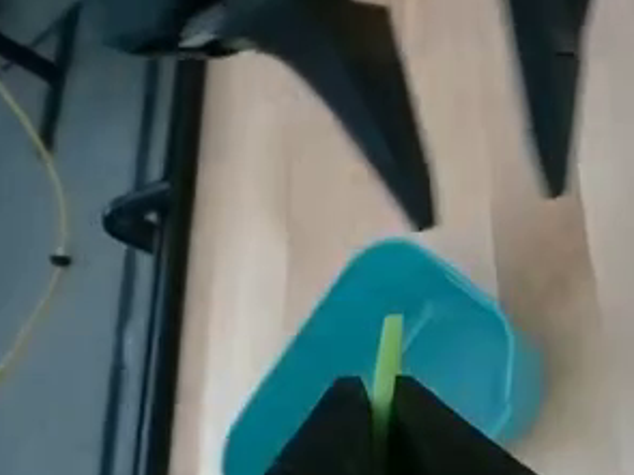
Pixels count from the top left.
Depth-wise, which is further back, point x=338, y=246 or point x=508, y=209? point x=338, y=246
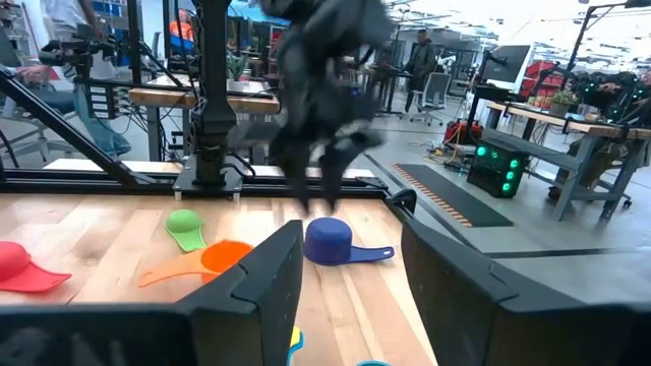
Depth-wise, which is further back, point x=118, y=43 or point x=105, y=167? point x=118, y=43
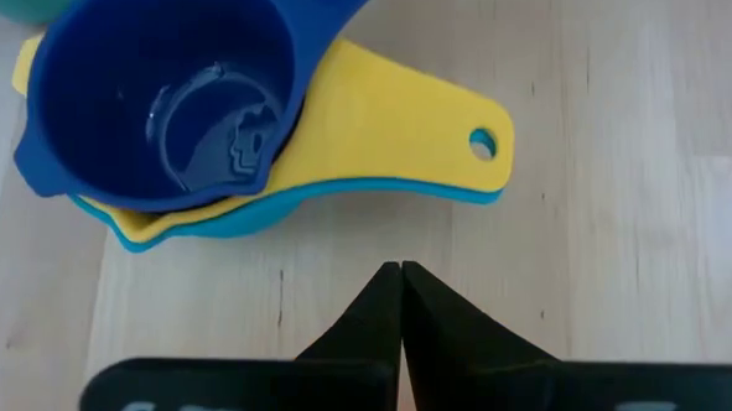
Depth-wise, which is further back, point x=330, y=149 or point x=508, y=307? point x=508, y=307
